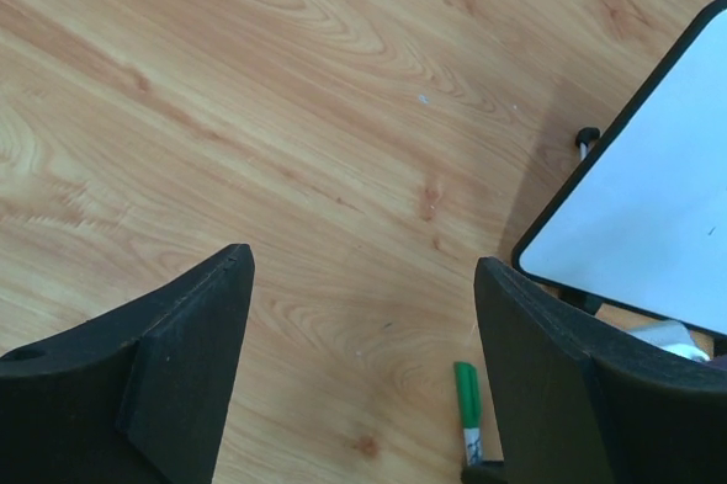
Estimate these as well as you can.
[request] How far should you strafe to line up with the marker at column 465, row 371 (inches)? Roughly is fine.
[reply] Close to 3in right.
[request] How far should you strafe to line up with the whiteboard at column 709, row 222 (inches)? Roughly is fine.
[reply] Close to 9in right.
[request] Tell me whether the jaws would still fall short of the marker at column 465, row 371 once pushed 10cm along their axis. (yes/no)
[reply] no
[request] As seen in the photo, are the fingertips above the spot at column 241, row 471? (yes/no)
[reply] Yes.
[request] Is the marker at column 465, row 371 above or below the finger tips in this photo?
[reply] In the photo, the marker at column 465, row 371 is below the finger tips.
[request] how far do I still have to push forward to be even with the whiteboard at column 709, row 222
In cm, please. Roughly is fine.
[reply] Estimated 13cm.
